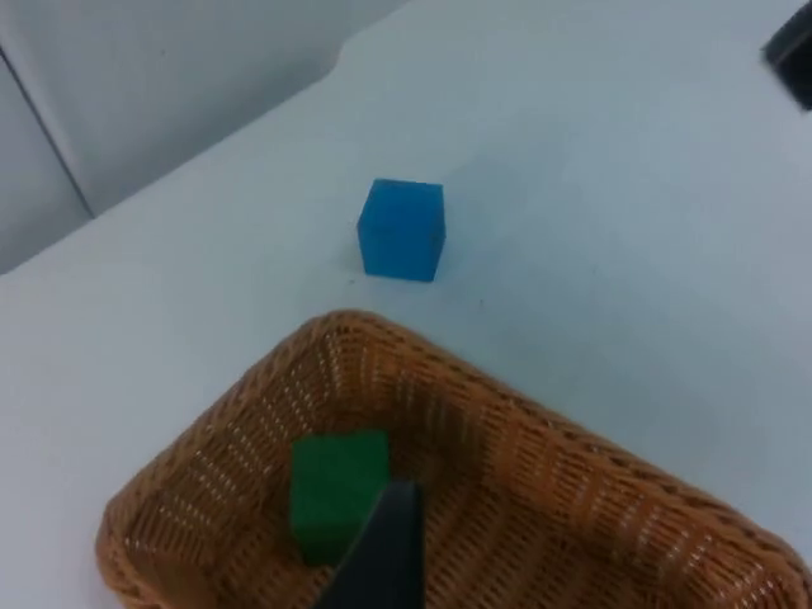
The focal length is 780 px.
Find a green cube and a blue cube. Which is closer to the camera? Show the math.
Green cube: at (333, 491), depth: about 38.0 cm
Blue cube: at (401, 227), depth: about 51.6 cm
Compare the depths: 38.0 < 51.6
Closer: green cube
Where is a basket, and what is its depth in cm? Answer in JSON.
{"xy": [533, 407], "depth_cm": 40.0}
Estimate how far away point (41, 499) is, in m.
0.462
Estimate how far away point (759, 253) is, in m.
0.541
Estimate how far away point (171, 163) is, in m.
0.689
